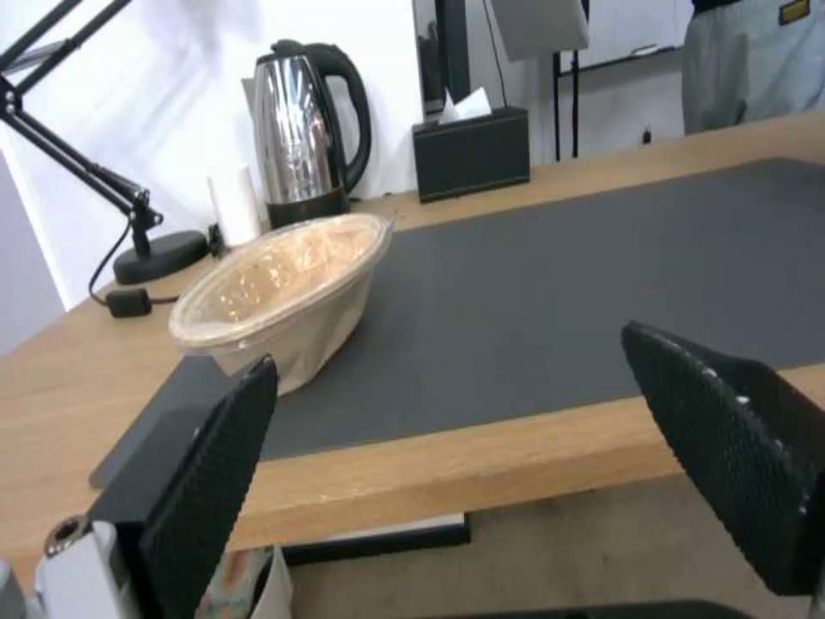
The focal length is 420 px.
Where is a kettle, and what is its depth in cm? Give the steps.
Location: (308, 177)
Edges: (255, 137), (369, 120)
Apparent span = √((369 - 255)² + (137 - 120)²) = 115 px
Actual span ≈ 20.1 cm
Distance = focal length × actual span / apparent span = 420 × 20.1 / 115 = 73.4 cm
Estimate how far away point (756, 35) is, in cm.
97.0
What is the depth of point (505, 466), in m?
0.225
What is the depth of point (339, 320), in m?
0.332
